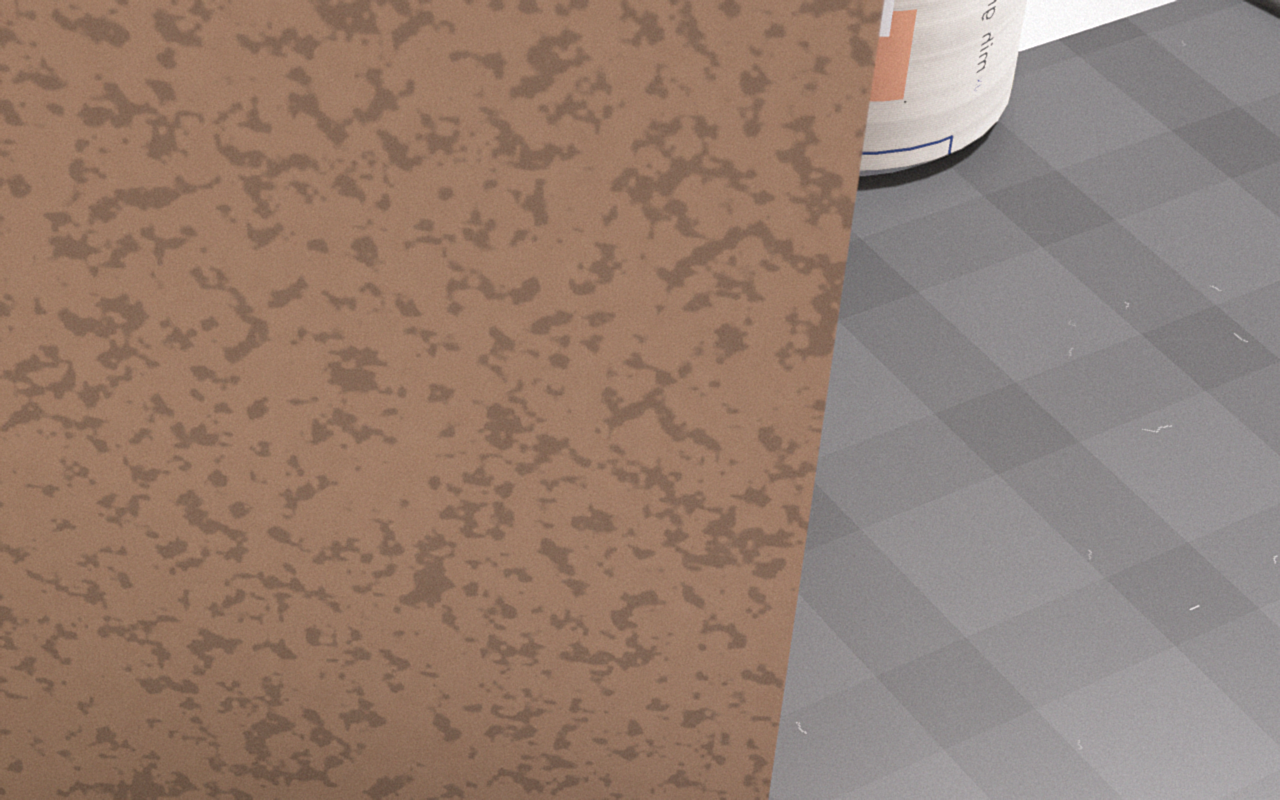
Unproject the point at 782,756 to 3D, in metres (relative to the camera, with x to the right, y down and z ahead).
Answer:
(0.026, 0.065, 0.563)

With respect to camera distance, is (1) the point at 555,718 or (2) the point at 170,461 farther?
(1) the point at 555,718

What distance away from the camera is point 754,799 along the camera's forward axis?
449 mm

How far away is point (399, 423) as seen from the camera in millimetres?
407

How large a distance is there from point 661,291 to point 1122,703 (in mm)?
220

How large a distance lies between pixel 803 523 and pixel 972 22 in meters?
0.287

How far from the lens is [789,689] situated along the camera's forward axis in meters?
0.576

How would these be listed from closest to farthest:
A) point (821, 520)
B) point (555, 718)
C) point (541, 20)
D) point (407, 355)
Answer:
point (541, 20)
point (407, 355)
point (555, 718)
point (821, 520)

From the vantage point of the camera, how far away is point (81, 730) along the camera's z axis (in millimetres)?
450

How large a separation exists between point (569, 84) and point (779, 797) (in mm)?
217

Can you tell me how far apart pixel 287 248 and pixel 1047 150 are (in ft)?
1.167

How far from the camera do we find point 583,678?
43.6 centimetres

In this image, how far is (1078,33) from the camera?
75.4cm

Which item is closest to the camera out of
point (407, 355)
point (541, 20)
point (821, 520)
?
point (541, 20)

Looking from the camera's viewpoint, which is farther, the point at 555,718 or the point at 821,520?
the point at 821,520

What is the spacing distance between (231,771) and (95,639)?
0.031 meters

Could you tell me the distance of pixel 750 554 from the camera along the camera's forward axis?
1.372ft

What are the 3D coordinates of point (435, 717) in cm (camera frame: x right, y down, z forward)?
(-2.9, 4.6, 44.3)

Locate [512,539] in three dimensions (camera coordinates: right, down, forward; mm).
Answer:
(-17, 19, 419)

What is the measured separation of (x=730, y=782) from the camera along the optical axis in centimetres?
44.7

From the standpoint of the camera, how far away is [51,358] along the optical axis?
1.327 feet

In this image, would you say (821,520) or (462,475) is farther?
(821,520)

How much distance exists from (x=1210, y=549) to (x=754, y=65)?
0.903 feet
